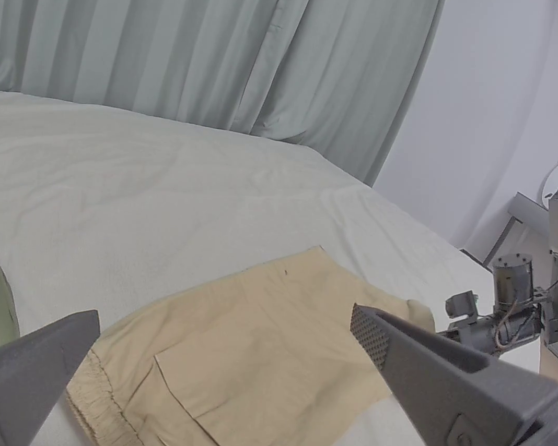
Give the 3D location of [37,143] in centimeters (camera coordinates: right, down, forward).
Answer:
(-52.9, -16.3, 43.2)

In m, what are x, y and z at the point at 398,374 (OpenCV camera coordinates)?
(0.038, 0.046, 0.078)

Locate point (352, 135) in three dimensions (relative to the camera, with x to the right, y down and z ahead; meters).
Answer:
(0.527, -0.590, 1.830)

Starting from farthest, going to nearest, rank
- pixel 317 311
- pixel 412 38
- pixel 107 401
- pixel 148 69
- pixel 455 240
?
1. pixel 455 240
2. pixel 412 38
3. pixel 148 69
4. pixel 317 311
5. pixel 107 401

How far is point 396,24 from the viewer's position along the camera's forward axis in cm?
146.1

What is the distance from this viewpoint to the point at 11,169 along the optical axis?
0.328 metres

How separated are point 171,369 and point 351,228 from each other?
0.624 m

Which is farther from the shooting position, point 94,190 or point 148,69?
point 148,69

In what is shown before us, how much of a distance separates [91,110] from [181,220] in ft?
2.234

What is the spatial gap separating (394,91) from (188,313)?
2047 mm

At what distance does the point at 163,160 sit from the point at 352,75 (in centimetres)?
135.2

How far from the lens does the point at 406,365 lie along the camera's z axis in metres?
0.075

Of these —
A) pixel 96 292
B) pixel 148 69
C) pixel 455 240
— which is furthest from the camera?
pixel 455 240

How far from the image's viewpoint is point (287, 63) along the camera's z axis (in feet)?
4.147

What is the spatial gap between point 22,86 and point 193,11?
29.54 inches

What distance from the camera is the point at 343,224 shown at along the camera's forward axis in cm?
76.2

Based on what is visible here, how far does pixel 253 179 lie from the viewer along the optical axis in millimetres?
794

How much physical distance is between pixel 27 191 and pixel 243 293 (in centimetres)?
38.1

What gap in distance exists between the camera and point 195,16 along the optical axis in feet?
2.832

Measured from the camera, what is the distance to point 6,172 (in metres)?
0.317

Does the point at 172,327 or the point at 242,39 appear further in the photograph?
the point at 242,39

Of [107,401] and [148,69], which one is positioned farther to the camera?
[148,69]

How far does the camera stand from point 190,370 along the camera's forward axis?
24.7 centimetres
